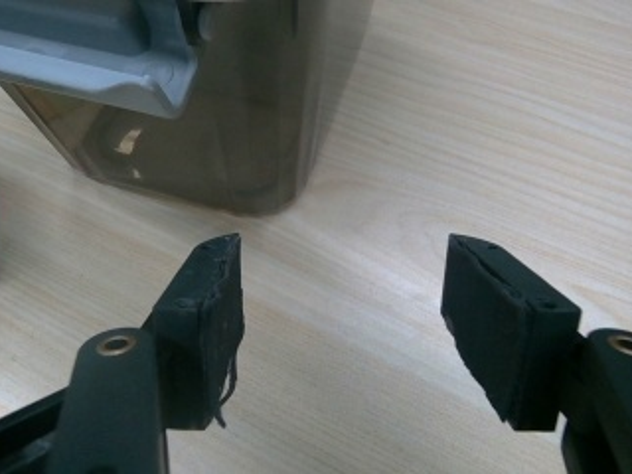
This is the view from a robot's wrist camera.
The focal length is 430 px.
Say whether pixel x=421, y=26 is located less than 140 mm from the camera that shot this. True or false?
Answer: False
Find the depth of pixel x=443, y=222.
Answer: 20.8 cm from the camera.
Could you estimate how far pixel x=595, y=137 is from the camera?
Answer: Roughly 24.2 cm.
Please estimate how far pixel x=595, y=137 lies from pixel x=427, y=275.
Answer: It comes to 13.8 cm.
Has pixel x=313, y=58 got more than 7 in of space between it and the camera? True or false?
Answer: False
